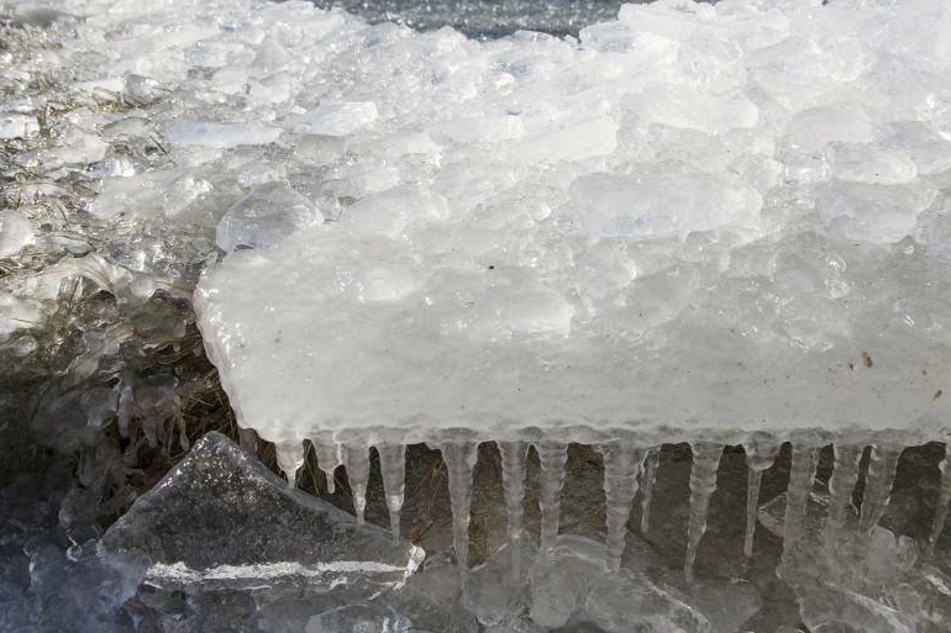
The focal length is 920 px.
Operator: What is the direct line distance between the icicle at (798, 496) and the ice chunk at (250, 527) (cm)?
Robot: Roughly 42 cm
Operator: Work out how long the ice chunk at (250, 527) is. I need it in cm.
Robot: Roughly 23 cm
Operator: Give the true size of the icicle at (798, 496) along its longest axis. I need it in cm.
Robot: Roughly 11 cm
